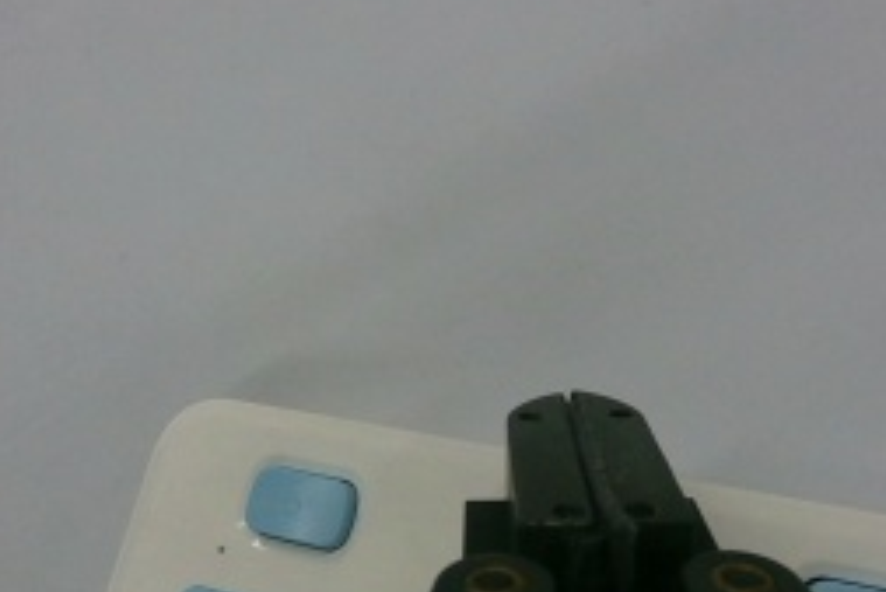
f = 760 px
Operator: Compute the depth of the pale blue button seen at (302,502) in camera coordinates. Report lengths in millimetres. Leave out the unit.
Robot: 122
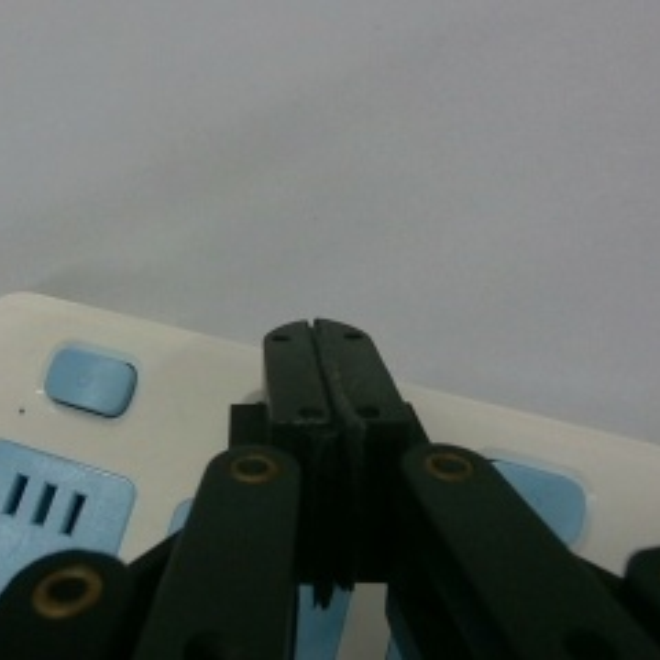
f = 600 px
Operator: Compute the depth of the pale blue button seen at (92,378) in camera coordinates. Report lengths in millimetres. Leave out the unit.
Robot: 120
